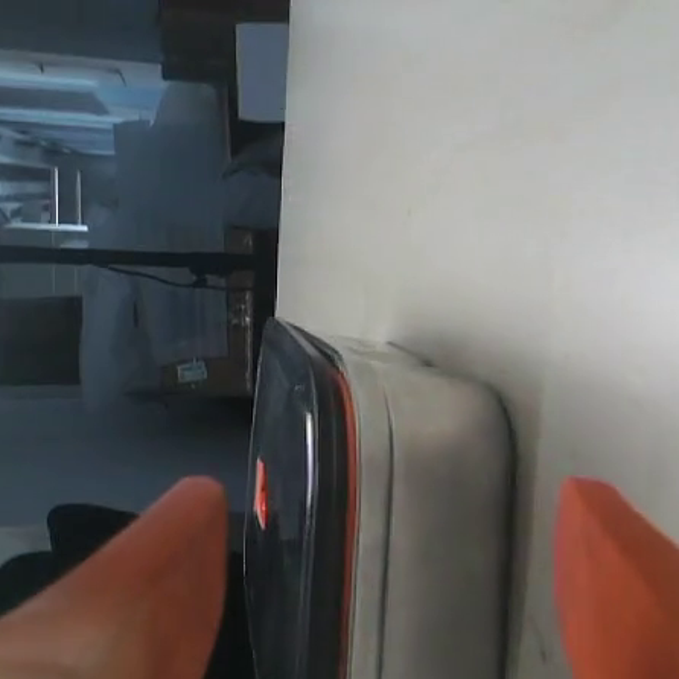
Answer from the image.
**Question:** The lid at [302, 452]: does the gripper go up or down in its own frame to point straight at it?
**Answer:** Down.

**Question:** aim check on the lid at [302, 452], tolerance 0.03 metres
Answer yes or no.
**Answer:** No.

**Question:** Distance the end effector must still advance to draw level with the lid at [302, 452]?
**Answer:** About 110 millimetres.

